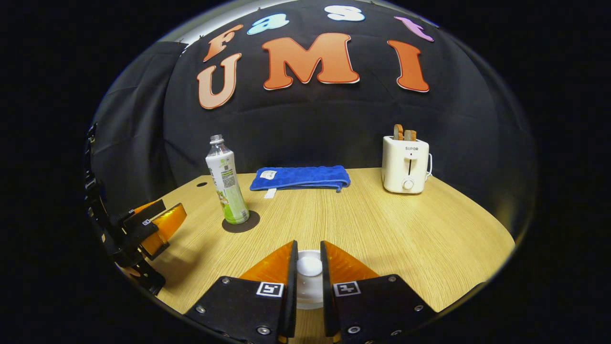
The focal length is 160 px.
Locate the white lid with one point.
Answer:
[309,266]

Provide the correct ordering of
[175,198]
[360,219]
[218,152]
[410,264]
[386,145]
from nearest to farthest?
[410,264] < [218,152] < [360,219] < [386,145] < [175,198]

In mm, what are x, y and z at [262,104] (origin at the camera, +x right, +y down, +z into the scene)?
(-178, -333, 554)

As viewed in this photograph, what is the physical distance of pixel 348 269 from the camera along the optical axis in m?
0.088

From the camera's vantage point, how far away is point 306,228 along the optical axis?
29.7 centimetres

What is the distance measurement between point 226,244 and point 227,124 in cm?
59.4

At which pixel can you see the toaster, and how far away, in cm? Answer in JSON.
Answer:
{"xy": [405, 164], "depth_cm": 35.0}

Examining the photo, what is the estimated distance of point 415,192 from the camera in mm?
357

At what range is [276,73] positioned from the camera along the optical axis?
480mm

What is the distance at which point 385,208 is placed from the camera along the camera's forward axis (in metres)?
0.332

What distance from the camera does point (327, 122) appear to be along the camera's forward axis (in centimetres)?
56.9

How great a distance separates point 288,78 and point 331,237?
2.043 ft

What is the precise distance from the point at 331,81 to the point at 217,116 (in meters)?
0.535

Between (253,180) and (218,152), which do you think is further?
(253,180)

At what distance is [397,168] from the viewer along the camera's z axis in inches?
14.51

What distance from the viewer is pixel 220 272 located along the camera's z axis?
0.172m

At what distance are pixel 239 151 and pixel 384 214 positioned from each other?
65.8 centimetres

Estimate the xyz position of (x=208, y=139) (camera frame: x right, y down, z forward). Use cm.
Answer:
(-49.2, -21.1, 64.4)

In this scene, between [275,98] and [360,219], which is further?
[275,98]
